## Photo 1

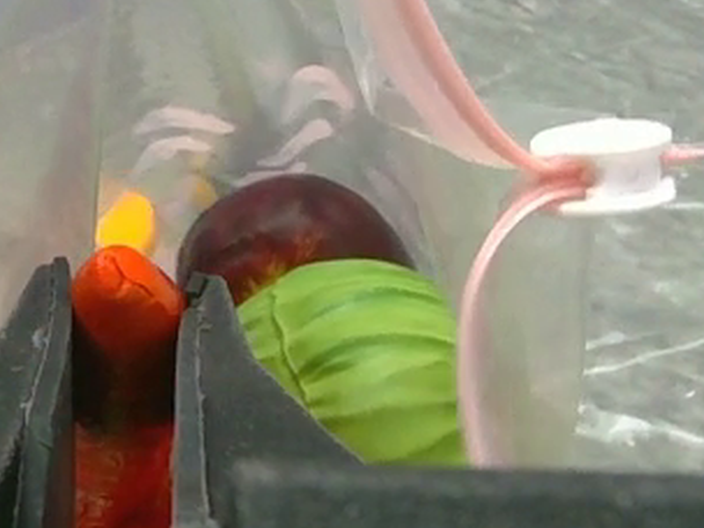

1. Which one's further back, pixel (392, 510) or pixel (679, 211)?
It's pixel (679, 211).
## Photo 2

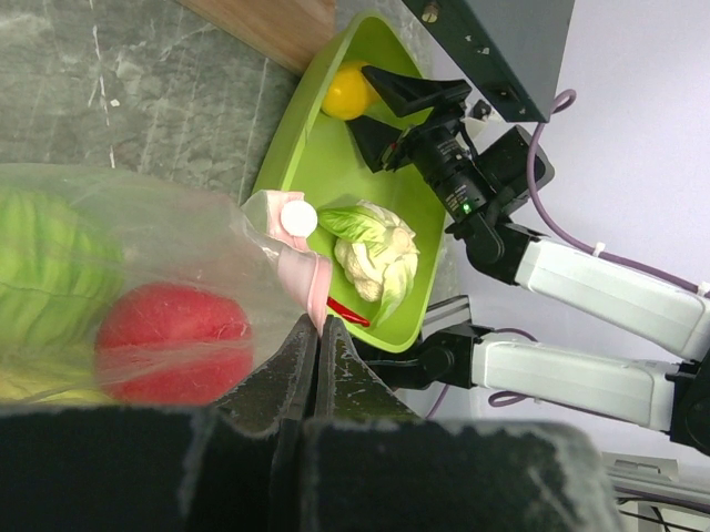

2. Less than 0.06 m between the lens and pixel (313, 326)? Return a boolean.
false
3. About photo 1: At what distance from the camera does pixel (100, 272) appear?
Roughly 0.122 m from the viewpoint.
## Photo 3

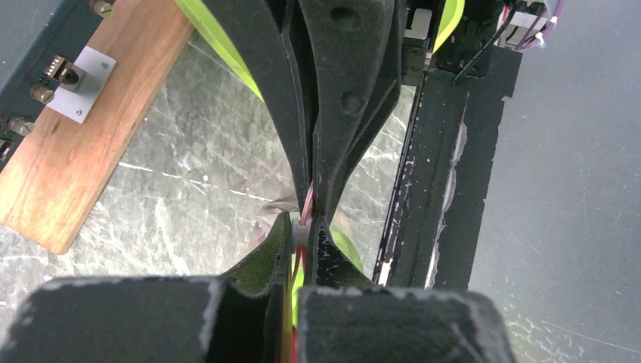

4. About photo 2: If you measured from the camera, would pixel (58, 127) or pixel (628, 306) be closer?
Pretty sure it's pixel (58, 127).
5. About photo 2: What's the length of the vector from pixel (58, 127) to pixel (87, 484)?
roughly 0.405 m
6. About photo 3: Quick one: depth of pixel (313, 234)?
I'd say 0.114 m.
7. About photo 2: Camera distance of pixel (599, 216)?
About 0.734 m from the camera.
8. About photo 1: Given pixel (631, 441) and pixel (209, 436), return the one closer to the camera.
Should be pixel (209, 436).
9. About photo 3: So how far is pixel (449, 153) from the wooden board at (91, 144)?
Straight line: 0.493 m.
